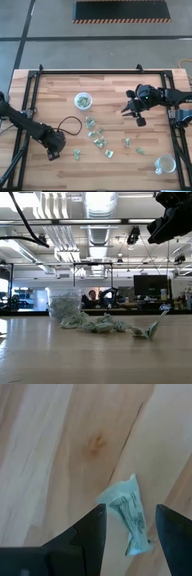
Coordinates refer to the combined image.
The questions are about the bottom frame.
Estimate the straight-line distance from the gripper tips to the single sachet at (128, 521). Something like 0.022 m.
